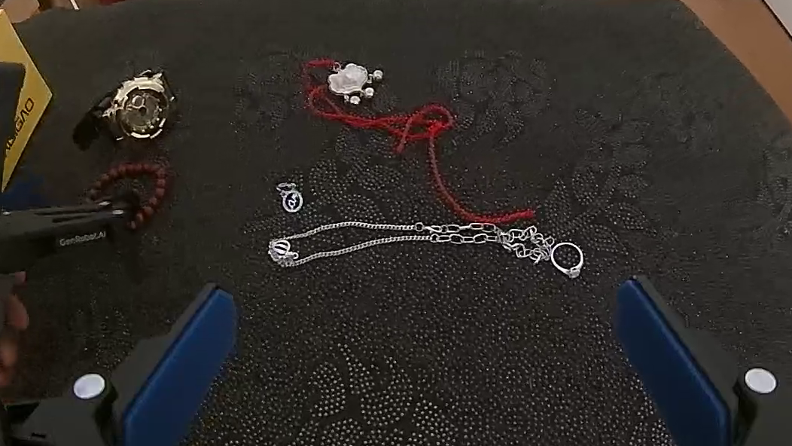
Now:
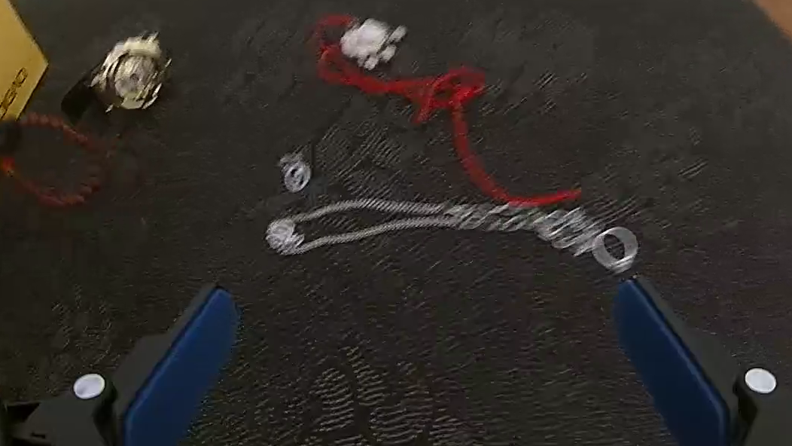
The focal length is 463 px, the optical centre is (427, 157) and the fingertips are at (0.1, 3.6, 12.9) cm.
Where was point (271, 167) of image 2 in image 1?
[269, 191]
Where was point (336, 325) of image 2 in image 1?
[329, 326]
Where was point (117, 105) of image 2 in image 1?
[126, 135]
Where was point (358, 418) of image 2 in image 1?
[350, 404]
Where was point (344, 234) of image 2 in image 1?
[335, 249]
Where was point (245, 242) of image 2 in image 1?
[247, 258]
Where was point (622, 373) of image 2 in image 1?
[580, 364]
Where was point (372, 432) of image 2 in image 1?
[362, 415]
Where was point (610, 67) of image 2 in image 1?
[568, 100]
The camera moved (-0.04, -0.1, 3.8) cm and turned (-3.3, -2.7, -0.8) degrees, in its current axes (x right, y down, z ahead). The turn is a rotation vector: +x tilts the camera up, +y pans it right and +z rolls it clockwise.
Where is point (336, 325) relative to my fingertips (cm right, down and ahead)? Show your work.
Same point in image 1: (329, 326)
Lens distortion: small
Without the rotation = (329, 326) rotated by (3.3, 2.7, 0.8) degrees = (351, 294)
Disparity in y = 294 - 325 = -31 px
Pixels from centre = 294 - 157 = 137 px
Depth = (focal length × move down - pixels from centre × move ahead) / disparity = (463 × (-0.1) - 137 × 3.8) / (-31) = (-46.3 - 520.6) / (-31) = -566.9 / (-31) = 18.3 cm
Right of the camera ≈ -3.8 cm
Down from the camera ≈ 7.1 cm
From the fingertips = (right, down, depth) - fingertips = (-3.8, 7.1, 18.3) - (0.1, 3.6, 12.9) = (-3.9, 3.5, 5.4) cm
If I closed now, would that point be between the fingertips? no
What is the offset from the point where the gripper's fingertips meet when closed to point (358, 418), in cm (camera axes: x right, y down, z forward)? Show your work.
Same point in image 1: (350, 404)
Lens distortion: large, but it mostly cancels out here
Without the rotation = (350, 404) rotated by (3.3, 2.7, 0.8) degrees = (371, 368)
Disparity in y = 368 - 418 = -50 px
Pixels from centre = 368 - 157 = 211 px
Depth = (focal length × move down - pixels from centre × move ahead) / disparity = (463 × (-0.1) - 211 × 3.8) / (-50) = (-46.3 - 801.8) / (-50) = -848.1 / (-50) = 17.0 cm
Right of the camera ≈ -2.9 cm
Down from the camera ≈ 10.9 cm
From the fingertips = (right, down, depth) - fingertips = (-2.9, 10.9, 17.0) - (0.1, 3.6, 12.9) = (-3.0, 7.3, 4.1) cm
If I closed now, would that point be between the fingertips? no
